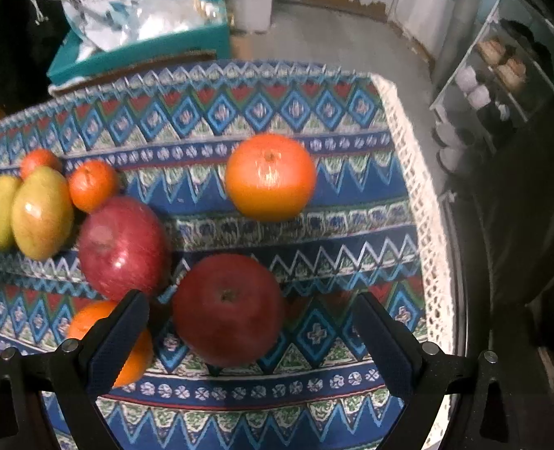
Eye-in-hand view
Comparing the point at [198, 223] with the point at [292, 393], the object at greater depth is the point at [198, 223].
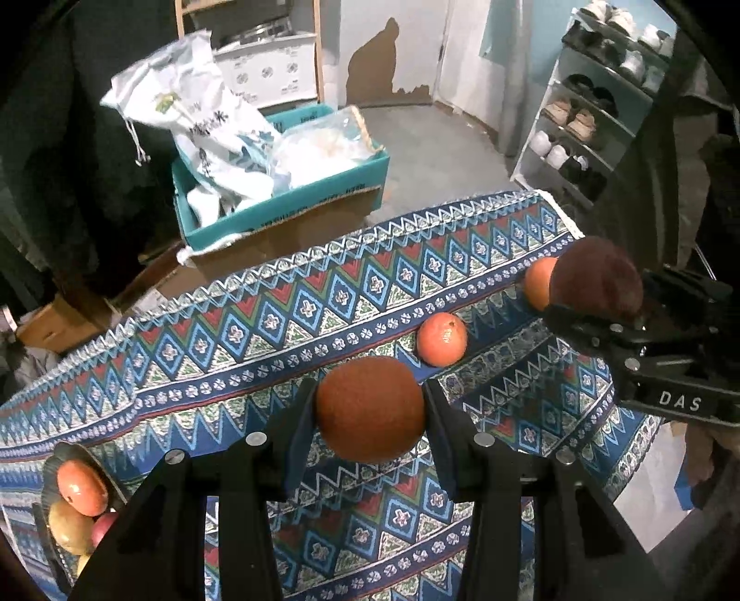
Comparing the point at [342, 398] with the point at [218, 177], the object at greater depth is the point at [218, 177].
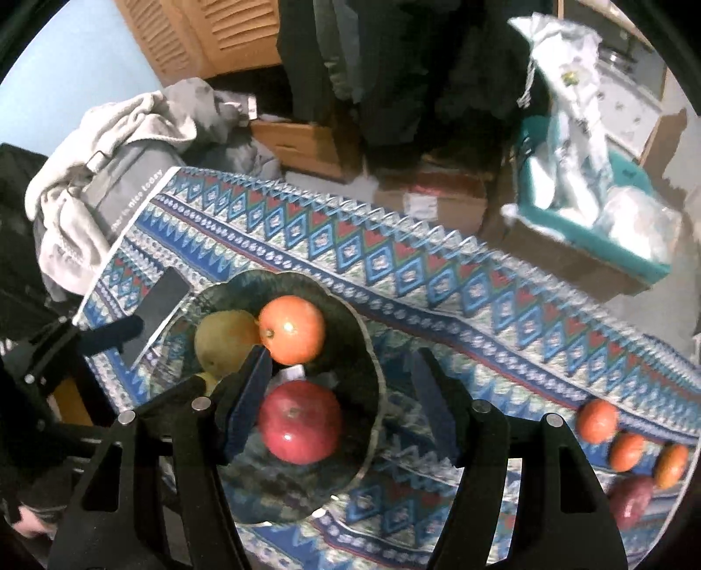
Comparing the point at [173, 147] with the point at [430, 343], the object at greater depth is the point at [173, 147].
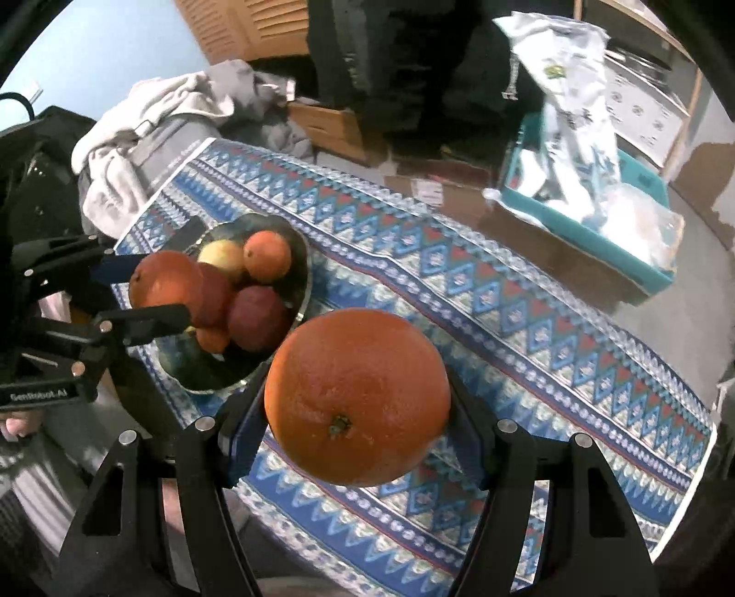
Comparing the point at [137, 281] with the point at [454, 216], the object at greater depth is the point at [454, 216].
